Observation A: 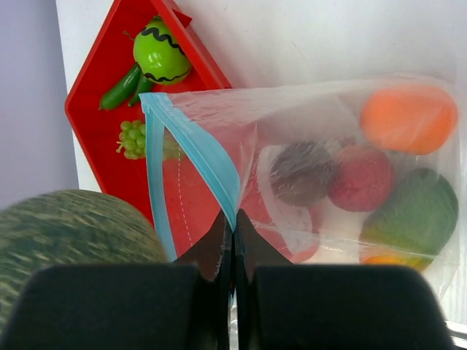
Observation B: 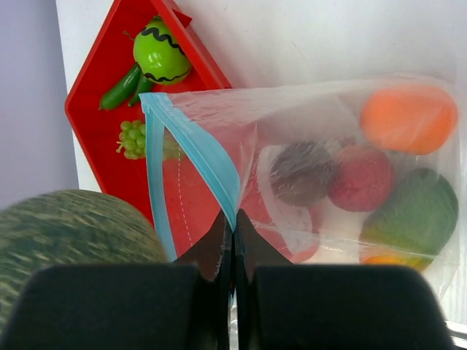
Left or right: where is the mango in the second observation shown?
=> right
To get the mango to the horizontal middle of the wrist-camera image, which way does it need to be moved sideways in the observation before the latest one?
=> left
